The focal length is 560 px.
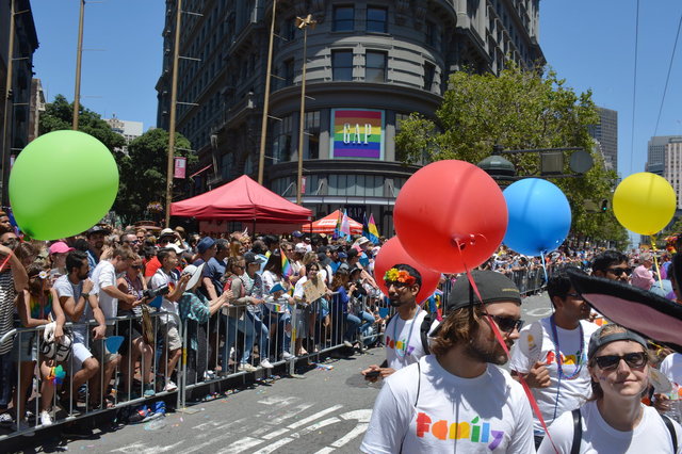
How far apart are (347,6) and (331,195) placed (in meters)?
11.3

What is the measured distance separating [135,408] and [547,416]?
184 inches

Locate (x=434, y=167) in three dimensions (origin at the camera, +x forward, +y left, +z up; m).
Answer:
(3.09, -0.52, 0.33)

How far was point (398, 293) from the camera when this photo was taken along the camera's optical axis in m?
4.09

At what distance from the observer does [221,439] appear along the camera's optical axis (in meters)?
5.66

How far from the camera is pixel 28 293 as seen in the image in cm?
529

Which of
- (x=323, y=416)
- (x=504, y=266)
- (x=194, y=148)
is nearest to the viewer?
(x=323, y=416)

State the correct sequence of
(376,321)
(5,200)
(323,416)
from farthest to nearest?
1. (5,200)
2. (376,321)
3. (323,416)

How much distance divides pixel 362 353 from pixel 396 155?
23562 millimetres

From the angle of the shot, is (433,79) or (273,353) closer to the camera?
(273,353)

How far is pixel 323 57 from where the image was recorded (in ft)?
108

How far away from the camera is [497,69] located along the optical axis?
4850 centimetres

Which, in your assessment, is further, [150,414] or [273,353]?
[273,353]

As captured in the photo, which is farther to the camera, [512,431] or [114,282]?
[114,282]

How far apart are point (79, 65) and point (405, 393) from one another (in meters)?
20.1

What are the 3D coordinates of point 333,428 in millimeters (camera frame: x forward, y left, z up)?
(6082, 87, -2204)

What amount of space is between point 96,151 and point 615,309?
4.70 m

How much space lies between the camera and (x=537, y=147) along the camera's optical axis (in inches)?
964

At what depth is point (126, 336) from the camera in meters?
6.23

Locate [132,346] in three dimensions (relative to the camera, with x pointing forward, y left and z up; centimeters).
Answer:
(625, 234, -134)

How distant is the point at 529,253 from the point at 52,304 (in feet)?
15.7

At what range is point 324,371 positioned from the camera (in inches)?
352

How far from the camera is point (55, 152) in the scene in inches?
184
